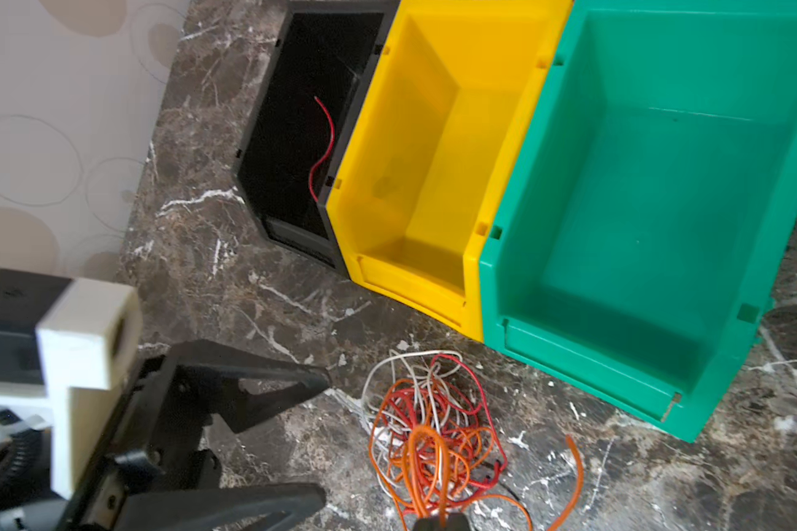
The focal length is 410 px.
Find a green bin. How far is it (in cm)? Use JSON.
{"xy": [690, 107], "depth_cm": 24.4}
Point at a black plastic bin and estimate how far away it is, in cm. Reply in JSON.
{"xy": [330, 40], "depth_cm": 34.5}
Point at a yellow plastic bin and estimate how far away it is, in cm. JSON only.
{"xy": [444, 117], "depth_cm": 33.0}
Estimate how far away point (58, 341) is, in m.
0.144
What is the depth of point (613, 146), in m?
0.267
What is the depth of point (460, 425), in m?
0.293
